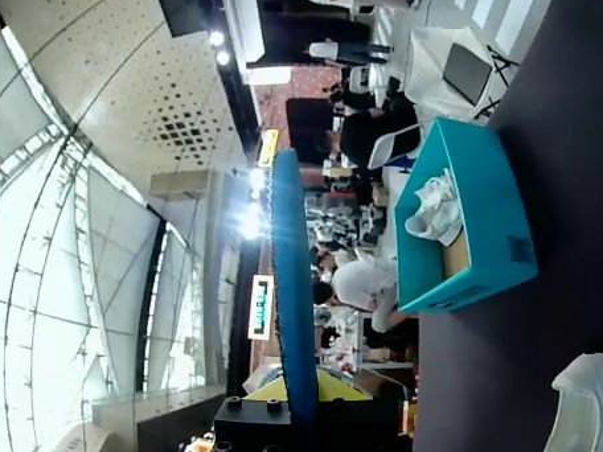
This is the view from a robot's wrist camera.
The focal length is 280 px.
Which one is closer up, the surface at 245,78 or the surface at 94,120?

the surface at 94,120

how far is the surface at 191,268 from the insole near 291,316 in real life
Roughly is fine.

693 cm

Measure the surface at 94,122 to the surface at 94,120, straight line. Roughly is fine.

3 cm

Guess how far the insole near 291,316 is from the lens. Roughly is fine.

7 cm

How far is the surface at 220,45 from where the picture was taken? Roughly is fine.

469 cm

